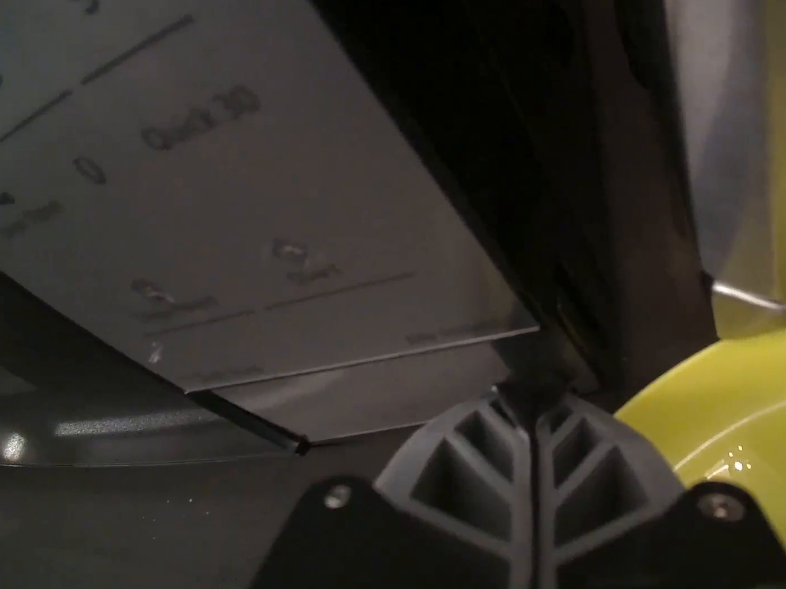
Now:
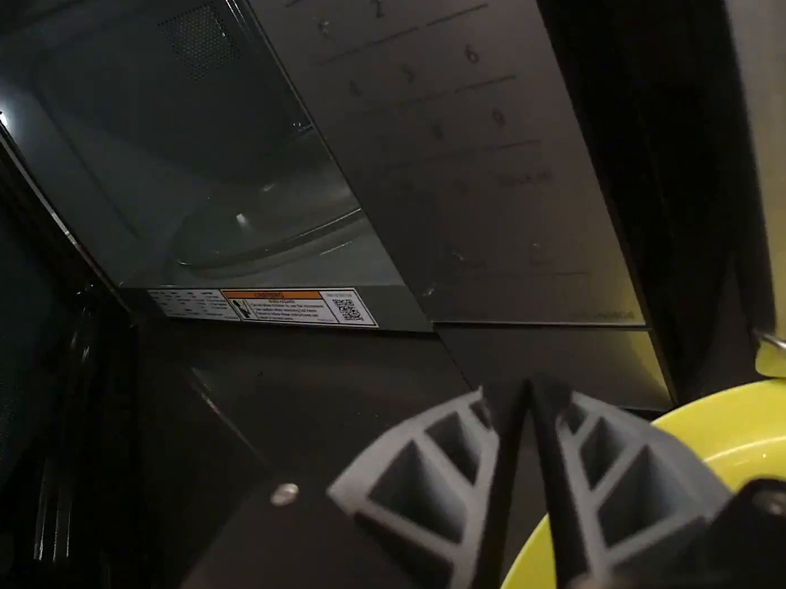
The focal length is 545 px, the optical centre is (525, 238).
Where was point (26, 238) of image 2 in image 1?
out of view
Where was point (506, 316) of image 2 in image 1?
[297, 363]
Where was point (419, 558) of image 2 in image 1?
on the gripper
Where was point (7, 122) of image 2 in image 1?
out of view
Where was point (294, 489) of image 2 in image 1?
on the gripper
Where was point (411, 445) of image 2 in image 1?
on the gripper
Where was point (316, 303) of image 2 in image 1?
hidden
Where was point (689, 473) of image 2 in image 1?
on the gripper
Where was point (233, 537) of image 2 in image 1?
on the gripper
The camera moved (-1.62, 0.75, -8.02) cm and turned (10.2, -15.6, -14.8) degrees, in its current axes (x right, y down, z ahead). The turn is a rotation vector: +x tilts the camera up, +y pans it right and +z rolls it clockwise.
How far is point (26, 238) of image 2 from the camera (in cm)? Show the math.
In image 1: out of view, so can't triangulate
Depth by eye ≈ 38.1 cm
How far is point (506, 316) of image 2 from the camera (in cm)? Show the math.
In image 1: (297, 363)
Lens distortion: small
Corrected for the turn = (297, 363) rotated by (-10.2, 15.6, 14.8) degrees = (414, 412)
Parallax in y = 412 − 316 = 96 px
Pixels from centre = 412 − 238 = 174 px
Depth = (focal length × move down − pixels from centre × move ahead) ÷ parallax = (545 × 0.75 − 174 × (-8.02)) ÷ 96 = (408.75 − (-1395.48)) ÷ 96 = 1804.23 ÷ 96 = 18.8 cm
